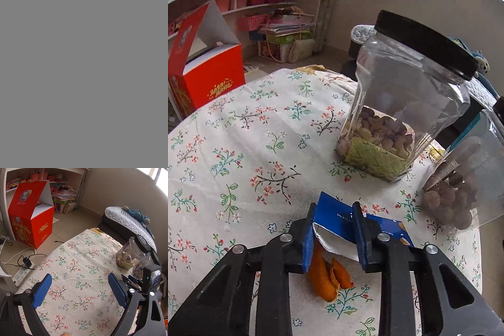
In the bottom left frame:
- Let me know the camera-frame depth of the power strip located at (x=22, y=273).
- ~0.391 m
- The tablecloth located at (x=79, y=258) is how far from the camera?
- ~0.323 m
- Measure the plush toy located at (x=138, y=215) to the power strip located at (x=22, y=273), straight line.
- ~1.159 m
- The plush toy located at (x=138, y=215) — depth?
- ~0.650 m
